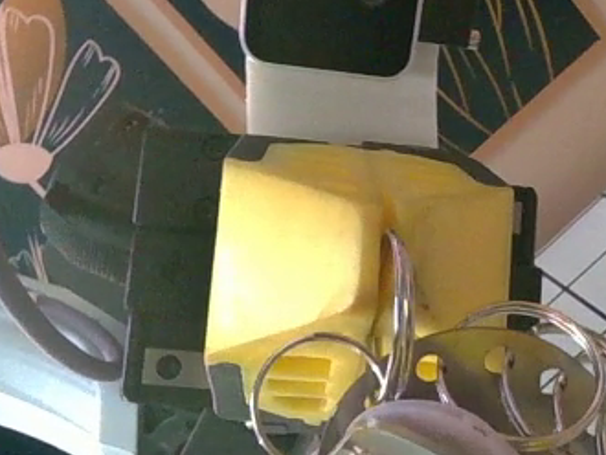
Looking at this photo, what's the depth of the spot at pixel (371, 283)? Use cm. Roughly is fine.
~10 cm
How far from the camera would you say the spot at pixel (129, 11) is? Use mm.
~726 mm
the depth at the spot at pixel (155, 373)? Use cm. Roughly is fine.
~18 cm
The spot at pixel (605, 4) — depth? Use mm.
~722 mm
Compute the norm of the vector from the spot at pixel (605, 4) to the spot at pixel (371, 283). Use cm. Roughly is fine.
~74 cm
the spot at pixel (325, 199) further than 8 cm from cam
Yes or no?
Yes
